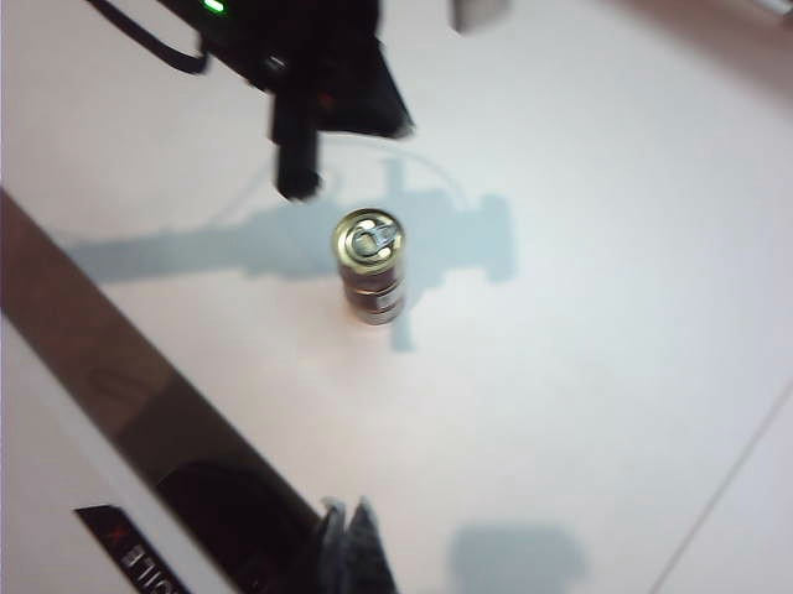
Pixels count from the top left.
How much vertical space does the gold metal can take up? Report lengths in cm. Around 10.8 cm
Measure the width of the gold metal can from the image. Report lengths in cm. Around 4.8 cm
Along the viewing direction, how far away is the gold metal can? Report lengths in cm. Around 41.0 cm
